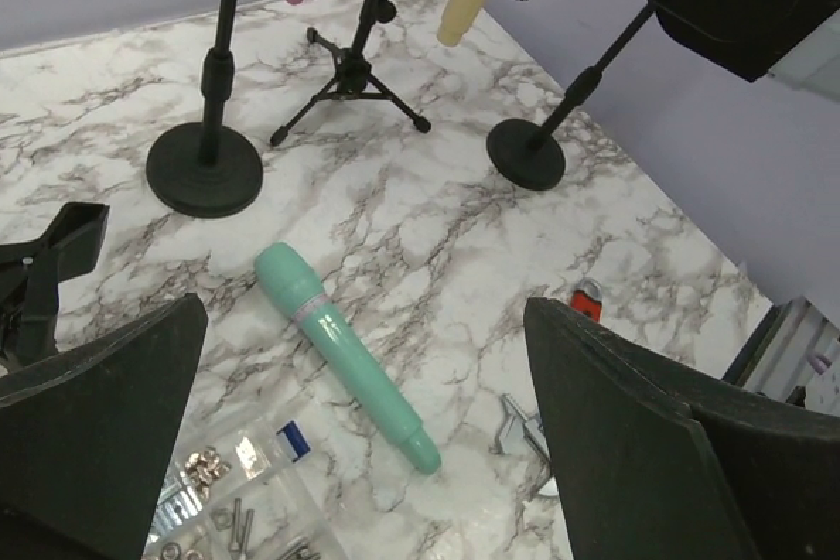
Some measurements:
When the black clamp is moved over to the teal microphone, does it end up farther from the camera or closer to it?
farther

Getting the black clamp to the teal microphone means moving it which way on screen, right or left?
right

